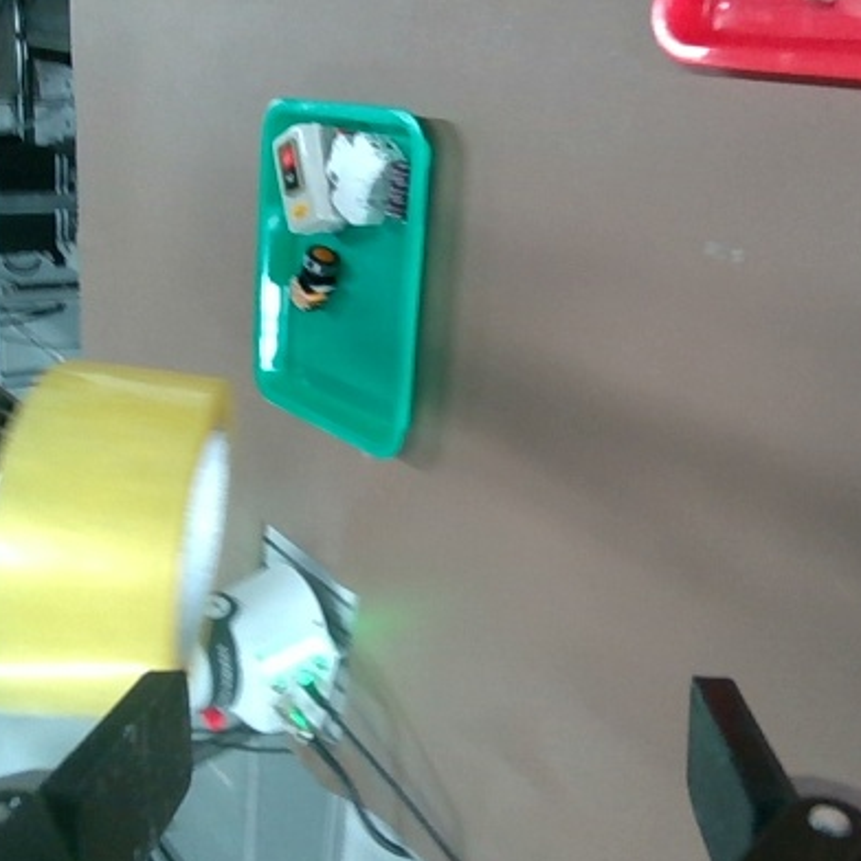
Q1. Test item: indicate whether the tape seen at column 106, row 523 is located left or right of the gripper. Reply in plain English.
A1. My answer: left.

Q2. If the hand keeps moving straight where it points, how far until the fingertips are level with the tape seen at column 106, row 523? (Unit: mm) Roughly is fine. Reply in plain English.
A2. I'd say 63 mm.

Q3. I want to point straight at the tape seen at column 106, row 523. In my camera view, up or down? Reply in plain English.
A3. It has to go up to point at the tape seen at column 106, row 523.

